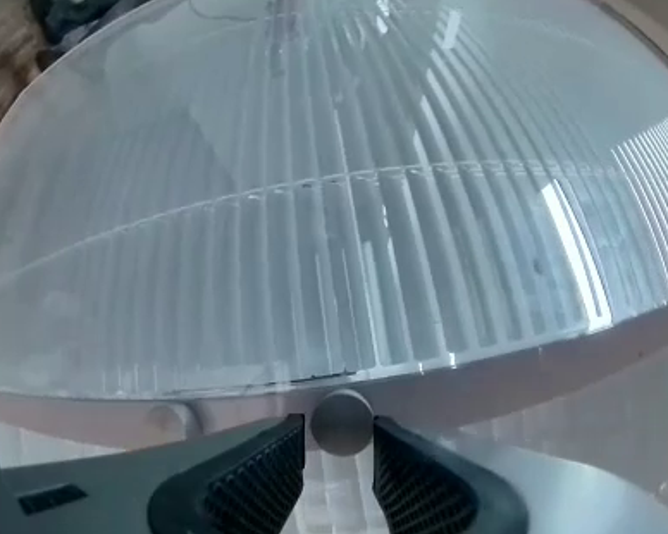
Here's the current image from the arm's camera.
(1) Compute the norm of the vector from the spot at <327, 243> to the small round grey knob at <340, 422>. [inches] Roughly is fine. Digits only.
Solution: 4
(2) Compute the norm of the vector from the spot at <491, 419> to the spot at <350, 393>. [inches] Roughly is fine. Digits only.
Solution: 3
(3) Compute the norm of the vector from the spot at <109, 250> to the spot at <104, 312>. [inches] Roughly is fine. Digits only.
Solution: 2
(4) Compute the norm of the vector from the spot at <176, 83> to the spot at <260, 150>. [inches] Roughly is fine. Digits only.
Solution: 7
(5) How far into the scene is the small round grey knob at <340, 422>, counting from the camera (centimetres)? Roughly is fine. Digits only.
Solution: 10
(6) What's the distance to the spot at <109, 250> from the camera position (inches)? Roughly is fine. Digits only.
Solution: 7
